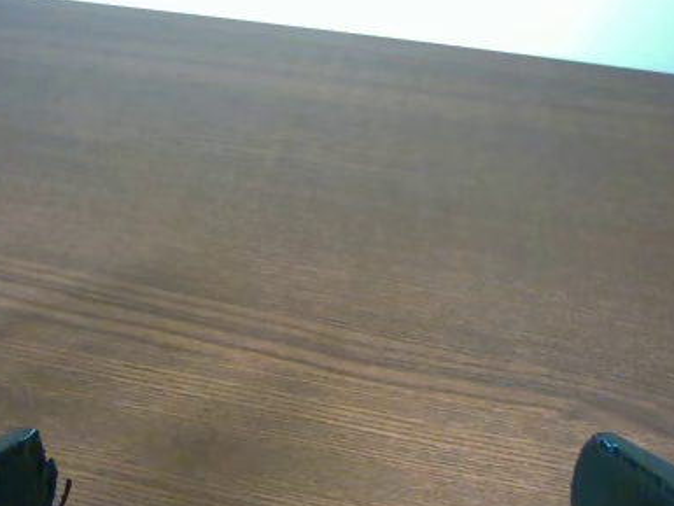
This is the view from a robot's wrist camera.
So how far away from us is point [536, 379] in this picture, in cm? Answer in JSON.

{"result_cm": 28.7}

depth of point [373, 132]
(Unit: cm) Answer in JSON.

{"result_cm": 44.7}

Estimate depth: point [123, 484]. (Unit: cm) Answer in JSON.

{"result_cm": 23.0}

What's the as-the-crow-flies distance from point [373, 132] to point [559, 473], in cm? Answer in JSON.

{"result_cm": 28.2}

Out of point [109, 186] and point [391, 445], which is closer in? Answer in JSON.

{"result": "point [391, 445]"}

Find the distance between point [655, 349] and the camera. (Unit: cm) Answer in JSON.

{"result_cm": 30.7}

